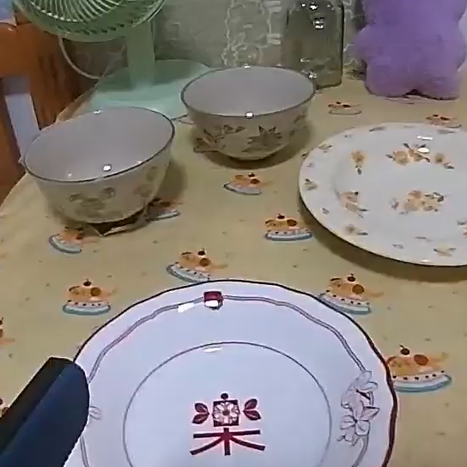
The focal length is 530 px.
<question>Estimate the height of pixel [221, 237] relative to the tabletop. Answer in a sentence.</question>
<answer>Pixel [221, 237] is 0.0 inches above the tabletop.</answer>
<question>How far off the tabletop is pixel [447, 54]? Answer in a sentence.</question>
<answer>Measured up from the tabletop, pixel [447, 54] is at 2.5 inches.</answer>
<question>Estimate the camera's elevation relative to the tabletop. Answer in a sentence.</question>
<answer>The lens's height over the tabletop is 10.1 inches.</answer>
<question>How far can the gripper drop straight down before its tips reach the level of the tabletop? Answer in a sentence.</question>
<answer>The tool tip's height over the tabletop is 6.0 inches.</answer>
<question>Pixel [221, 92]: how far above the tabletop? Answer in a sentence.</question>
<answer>Pixel [221, 92] is 2.1 inches above the tabletop.</answer>
